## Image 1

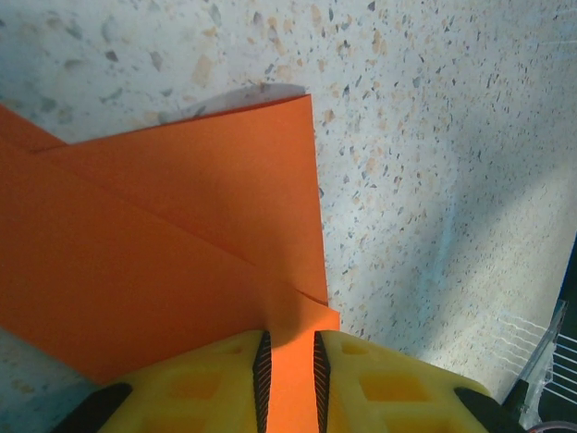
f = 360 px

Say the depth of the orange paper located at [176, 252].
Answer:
7 centimeters
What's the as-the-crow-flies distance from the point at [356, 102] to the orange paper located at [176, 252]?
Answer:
6 centimeters
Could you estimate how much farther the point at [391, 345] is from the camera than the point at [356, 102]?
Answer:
6 centimeters
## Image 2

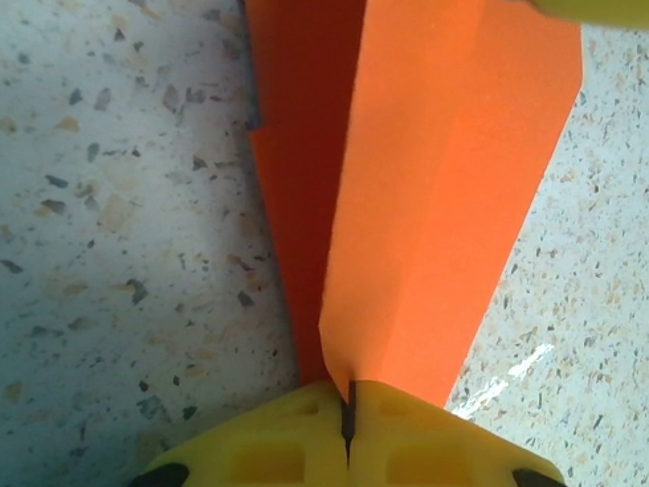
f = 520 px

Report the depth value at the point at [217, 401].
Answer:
8 centimeters
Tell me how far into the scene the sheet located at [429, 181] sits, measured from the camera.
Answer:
10 centimeters
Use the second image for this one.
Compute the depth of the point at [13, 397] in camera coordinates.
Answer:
7 centimeters
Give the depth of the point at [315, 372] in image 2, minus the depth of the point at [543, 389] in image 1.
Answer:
-51 centimeters
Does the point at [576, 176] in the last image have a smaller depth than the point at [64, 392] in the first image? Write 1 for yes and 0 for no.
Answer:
0
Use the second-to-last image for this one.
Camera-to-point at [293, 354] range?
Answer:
10 centimeters
